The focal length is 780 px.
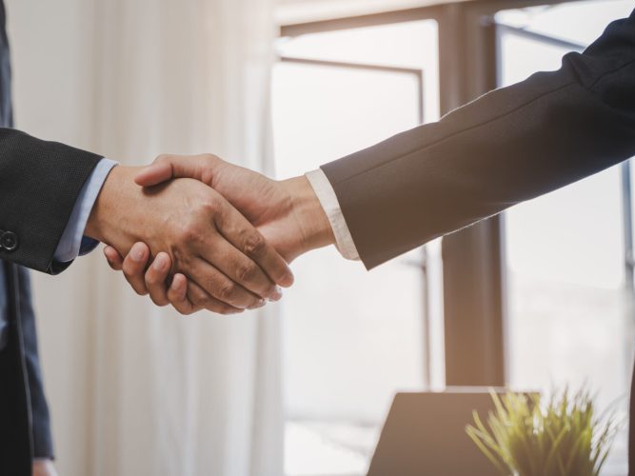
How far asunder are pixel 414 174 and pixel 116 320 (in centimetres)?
188

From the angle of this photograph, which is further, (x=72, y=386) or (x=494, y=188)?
(x=72, y=386)

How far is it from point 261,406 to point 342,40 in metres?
1.56

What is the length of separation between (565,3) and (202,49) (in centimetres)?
133

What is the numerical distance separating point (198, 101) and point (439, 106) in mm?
917

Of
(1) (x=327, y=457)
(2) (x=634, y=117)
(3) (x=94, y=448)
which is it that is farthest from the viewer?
(1) (x=327, y=457)

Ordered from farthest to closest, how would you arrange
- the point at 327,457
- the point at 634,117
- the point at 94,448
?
the point at 327,457
the point at 94,448
the point at 634,117

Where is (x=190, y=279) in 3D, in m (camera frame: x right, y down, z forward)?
(-0.21, 0.07, 1.26)

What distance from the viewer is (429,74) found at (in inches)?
128

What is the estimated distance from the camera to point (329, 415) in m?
3.51

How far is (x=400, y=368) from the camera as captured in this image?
4.02m

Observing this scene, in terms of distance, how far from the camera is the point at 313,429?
3601 millimetres

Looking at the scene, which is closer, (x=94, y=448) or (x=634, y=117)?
(x=634, y=117)

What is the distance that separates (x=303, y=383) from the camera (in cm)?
355

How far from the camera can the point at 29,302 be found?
1.42 meters

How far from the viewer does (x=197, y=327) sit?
9.21 ft

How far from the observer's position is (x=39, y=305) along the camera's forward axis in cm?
287

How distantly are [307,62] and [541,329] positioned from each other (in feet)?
5.91

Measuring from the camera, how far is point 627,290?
2850 millimetres

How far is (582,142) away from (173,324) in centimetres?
192

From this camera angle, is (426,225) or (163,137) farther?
(163,137)

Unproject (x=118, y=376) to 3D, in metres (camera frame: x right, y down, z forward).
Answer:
(-0.74, 0.51, 2.82)

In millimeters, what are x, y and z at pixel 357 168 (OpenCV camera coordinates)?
(64, -113, 1283)
